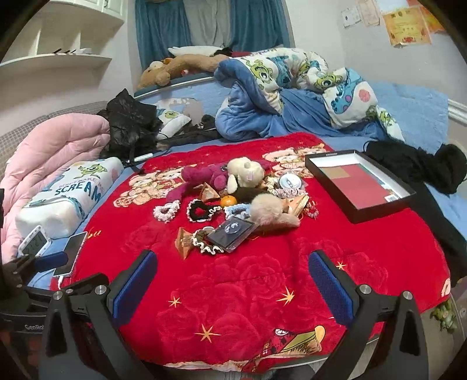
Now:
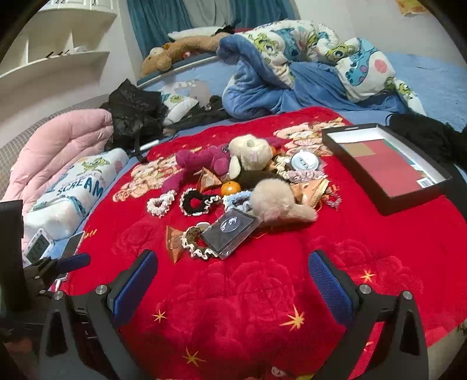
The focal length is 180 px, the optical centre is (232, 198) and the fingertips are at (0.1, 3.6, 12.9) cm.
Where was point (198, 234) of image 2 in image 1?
[204, 236]
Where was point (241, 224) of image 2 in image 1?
[241, 228]
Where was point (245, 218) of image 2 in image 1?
[244, 223]
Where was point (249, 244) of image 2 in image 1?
[246, 243]
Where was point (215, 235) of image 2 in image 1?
[221, 236]
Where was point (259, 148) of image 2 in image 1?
[254, 169]
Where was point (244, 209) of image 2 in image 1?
[242, 217]
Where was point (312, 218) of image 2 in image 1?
[296, 224]
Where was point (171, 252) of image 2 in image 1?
[182, 249]
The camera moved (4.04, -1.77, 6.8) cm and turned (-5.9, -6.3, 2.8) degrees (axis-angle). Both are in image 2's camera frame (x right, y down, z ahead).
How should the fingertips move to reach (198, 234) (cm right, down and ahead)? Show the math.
Same point in image 1: (204, 236)
Lens distortion: small
Without the rotation = (204, 236) rotated by (5.9, 6.3, -2.8) degrees = (226, 217)
Parallax in x = 226 - 198 = 28 px
Pixels from centre = 226 - 232 = -6 px
Depth = (focal length * move right - pixels from centre * move ahead) / parallax = (180 * 4.04 - (-6) * 6.8) / 28 = (727.2 - (-40.8)) / 28 = 768 / 28 = 27.4 cm
Right of the camera: about -5.3 cm
Down from the camera: about 5.7 cm
Offset = (right, down, depth) - fingertips = (-5.3, 5.7, 27.4) - (0.1, 3.6, 12.9) = (-5.4, 2.1, 14.5) cm
Is that point where the fingertips would close? no
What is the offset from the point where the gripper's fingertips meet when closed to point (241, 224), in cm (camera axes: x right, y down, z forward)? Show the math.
Same point in image 1: (241, 228)
Lens distortion: small
Without the rotation = (241, 228) rotated by (5.9, 6.3, -2.8) degrees = (262, 208)
Parallax in x = 262 - 241 = 21 px
Pixels from centre = 262 - 232 = 30 px
Depth = (focal length * move right - pixels from centre * move ahead) / parallax = (180 * 4.04 - 30 * 6.8) / 21 = (727.2 - 204) / 21 = 523.2 / 21 = 24.9 cm
Right of the camera = (x - centre x) * depth / focal length = (241 - 232) * 24.9 / 180 = 1.2 cm
Down from the camera = (y - centre y) * depth / focal length = (224 - 198) * 24.9 / 180 = 3.6 cm
Offset = (right, down, depth) - fingertips = (1.2, 3.6, 24.9) - (0.1, 3.6, 12.9) = (1.1, 0.0, 12.0) cm
Is that point where the fingertips would close? no
